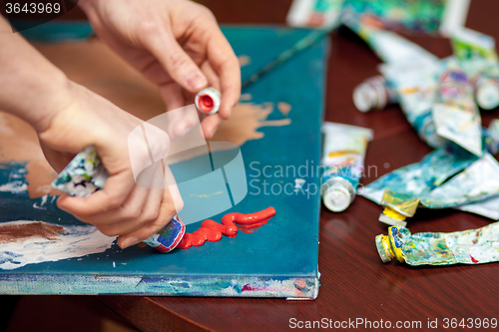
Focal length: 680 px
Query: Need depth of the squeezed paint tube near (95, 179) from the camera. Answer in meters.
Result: 0.512 m
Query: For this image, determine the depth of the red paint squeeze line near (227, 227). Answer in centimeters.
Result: 60.9 cm
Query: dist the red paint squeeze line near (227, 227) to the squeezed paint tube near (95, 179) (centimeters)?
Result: 14.4 cm
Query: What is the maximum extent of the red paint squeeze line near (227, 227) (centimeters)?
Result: 9.4 cm
